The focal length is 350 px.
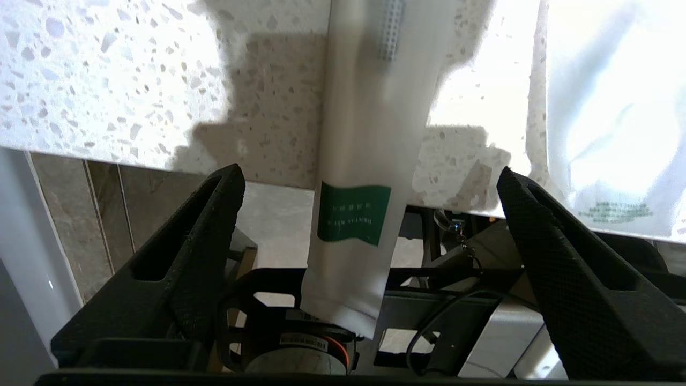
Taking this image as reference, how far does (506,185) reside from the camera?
0.126 meters

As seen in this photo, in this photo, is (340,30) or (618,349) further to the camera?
(340,30)

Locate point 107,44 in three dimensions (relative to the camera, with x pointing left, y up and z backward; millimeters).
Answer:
(79, 51, -116)

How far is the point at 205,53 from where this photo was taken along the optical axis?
0.118 metres

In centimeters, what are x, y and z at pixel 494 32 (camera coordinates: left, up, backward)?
(-5.0, 5.5, -11.5)

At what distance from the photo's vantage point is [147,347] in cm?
6.5

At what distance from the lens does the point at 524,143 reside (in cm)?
13.7

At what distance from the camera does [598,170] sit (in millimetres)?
121

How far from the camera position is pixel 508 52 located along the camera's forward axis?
11.8 centimetres

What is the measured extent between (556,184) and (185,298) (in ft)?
0.421

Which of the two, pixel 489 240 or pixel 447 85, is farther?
pixel 489 240

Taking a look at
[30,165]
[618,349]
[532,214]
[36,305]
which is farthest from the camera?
[36,305]

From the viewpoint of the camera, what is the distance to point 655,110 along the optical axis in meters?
0.115

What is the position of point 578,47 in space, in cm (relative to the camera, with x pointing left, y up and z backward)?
(-7.8, 4.9, -11.4)

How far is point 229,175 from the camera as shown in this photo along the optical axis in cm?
12.1

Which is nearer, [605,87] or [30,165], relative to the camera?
[605,87]

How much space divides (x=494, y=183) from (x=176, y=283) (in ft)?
0.410

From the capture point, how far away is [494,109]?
12.9 centimetres

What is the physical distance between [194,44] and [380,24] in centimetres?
6.2

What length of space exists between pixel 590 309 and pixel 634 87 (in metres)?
0.080

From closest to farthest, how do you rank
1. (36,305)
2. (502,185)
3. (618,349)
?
(618,349) → (502,185) → (36,305)

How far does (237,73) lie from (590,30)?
0.387 ft

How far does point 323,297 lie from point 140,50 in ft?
0.398
